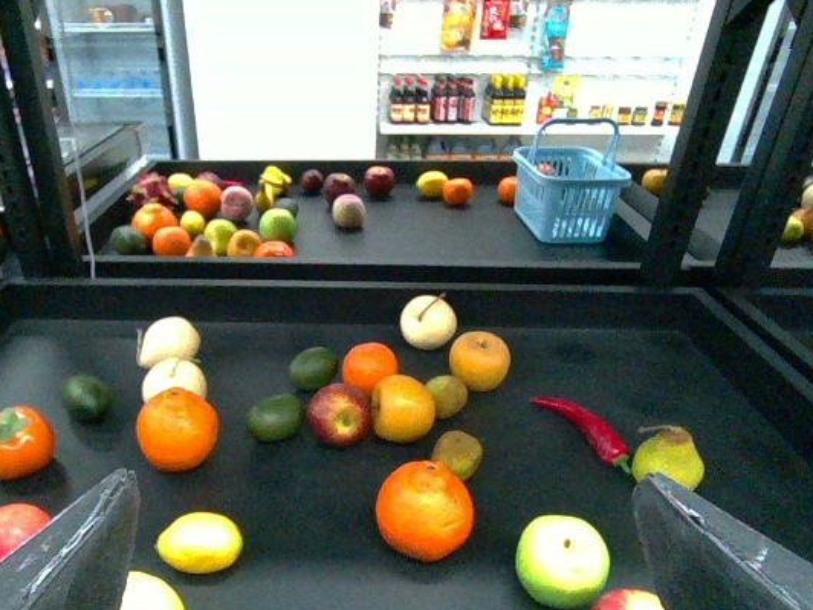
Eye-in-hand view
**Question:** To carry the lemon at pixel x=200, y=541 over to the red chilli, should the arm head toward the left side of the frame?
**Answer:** No.

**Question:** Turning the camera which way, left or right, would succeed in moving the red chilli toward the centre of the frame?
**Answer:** Right.

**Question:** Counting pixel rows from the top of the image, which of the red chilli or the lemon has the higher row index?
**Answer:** The lemon.

